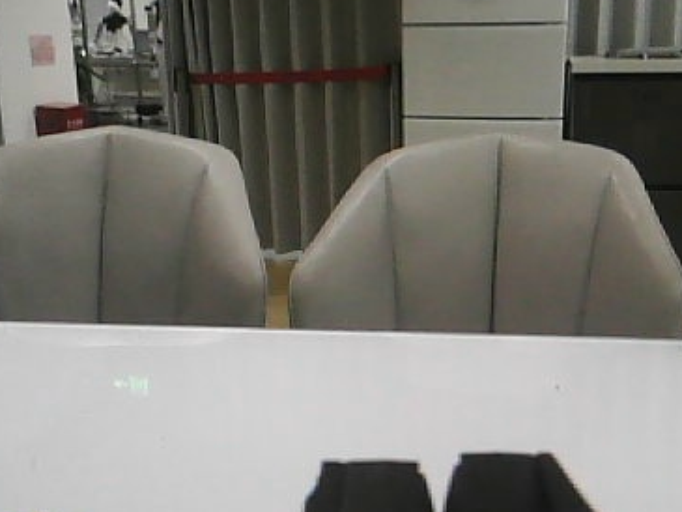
Range to the spot at pixel x=19, y=346?
=> approximately 35.7 inches
please estimate depth for the spot at pixel x=585, y=185
=> approximately 44.3 inches
i need the depth for the spot at pixel x=92, y=339
=> approximately 36.1 inches
From the camera, how far is the spot at pixel x=527, y=428?
=> approximately 26.5 inches
What's the z-distance of the spot at pixel x=606, y=342 from the camera?
=> approximately 33.5 inches
Verify: the spot at pixel x=542, y=466 has smaller depth from the camera than the spot at pixel x=187, y=455.
=> yes
